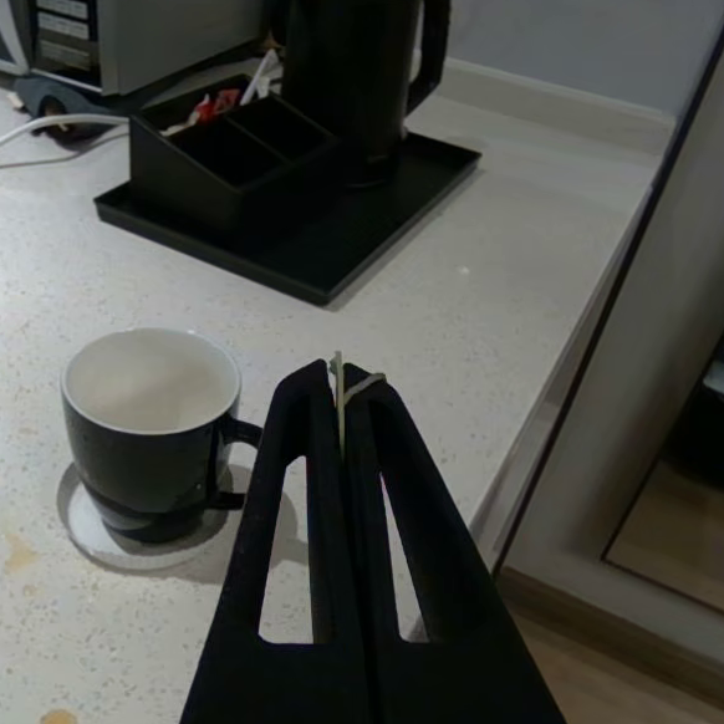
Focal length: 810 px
From the viewpoint of someone looking back toward the camera, is the kettle left of the cup?
[A] yes [B] no
A

For an arm entering from the left edge of the camera's view, which of the kettle or the cup is first in line?
[A] the kettle [B] the cup
B

In the OpenGL convention, where the camera looks down the negative z axis, which object has a z value nearer to zero, the kettle or the cup?
[A] the cup [B] the kettle
A

Scanning the photo from top to bottom, do you reach the cup after the kettle?
[A] yes [B] no
A

Is the claim 'the cup is nearer the camera than the kettle' false?
[A] yes [B] no
B

